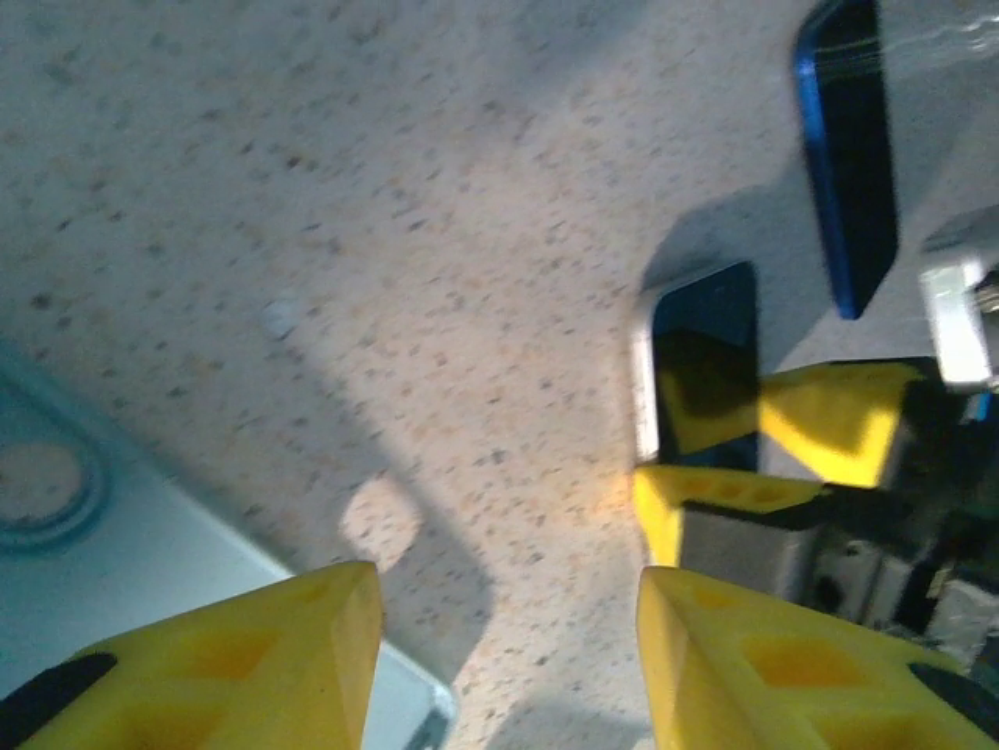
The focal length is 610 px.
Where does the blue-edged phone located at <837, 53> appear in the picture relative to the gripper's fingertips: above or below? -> Above
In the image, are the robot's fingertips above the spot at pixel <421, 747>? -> Yes
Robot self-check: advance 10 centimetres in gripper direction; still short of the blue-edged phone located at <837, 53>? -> Yes
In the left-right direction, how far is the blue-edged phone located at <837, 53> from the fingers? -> Right: 0.139 metres
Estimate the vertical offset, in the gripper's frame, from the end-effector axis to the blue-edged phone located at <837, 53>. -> Up: 0.078 metres
